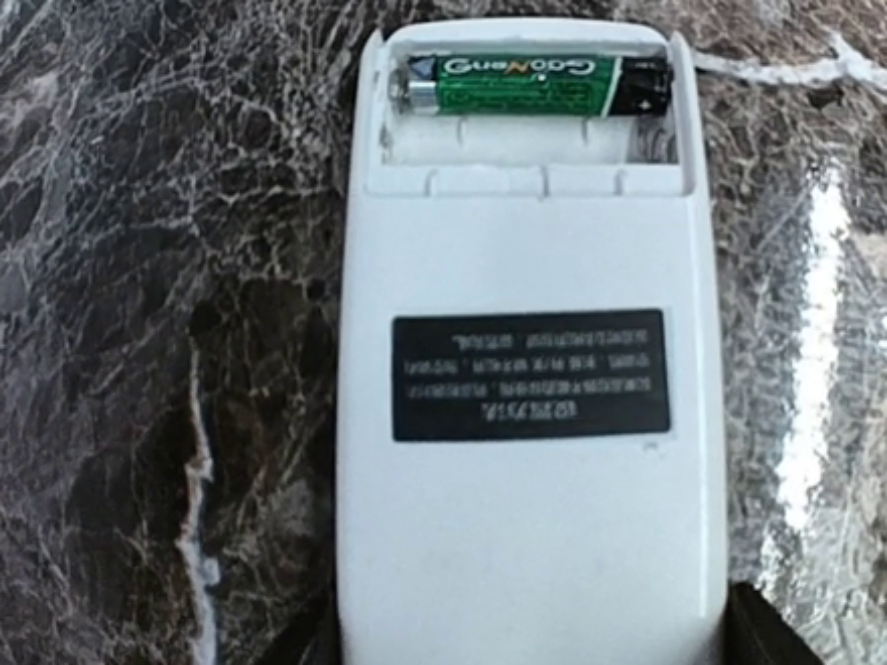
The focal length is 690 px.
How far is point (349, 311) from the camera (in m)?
0.093
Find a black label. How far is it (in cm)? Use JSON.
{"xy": [539, 375], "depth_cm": 9.0}
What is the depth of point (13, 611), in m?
0.092
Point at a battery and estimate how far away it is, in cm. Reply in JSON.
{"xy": [583, 85], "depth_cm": 10.8}
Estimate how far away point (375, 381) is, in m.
0.089
